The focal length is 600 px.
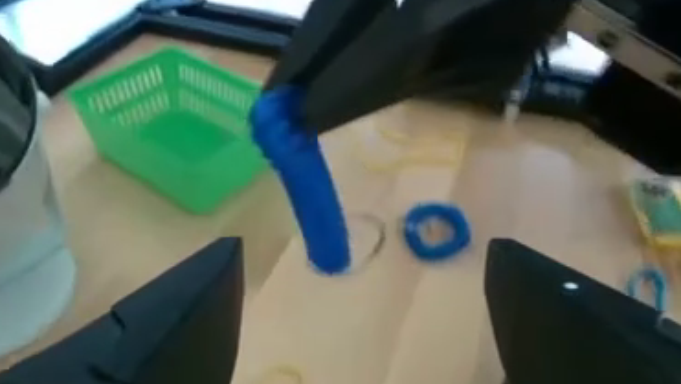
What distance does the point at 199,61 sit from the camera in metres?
0.51

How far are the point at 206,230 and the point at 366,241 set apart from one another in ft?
0.38

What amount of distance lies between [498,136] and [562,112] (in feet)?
0.24

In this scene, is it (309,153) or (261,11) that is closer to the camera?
(309,153)

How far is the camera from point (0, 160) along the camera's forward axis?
0.935 feet

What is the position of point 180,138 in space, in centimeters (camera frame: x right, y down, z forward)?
(-13.9, -4.6, 50.7)

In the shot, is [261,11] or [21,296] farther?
[261,11]

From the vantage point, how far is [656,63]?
0.522 ft

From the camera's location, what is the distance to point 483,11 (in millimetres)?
145

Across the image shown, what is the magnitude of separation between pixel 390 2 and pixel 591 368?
11.5 centimetres

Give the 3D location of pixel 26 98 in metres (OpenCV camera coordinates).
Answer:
(-0.148, -0.044, 0.270)

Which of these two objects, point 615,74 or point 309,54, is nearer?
point 309,54

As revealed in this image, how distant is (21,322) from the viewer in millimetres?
347

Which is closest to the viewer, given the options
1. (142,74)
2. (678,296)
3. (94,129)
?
(678,296)

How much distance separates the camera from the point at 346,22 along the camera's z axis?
0.14 m

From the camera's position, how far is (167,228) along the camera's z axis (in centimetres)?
42.7

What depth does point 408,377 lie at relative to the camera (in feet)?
1.14

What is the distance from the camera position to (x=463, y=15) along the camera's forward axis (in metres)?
0.14

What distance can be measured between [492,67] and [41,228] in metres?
0.31

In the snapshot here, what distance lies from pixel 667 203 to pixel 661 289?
0.274 feet

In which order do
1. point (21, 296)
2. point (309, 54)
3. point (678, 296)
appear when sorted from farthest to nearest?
point (678, 296), point (21, 296), point (309, 54)

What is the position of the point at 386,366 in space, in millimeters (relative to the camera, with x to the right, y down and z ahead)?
(26, 101, 352)
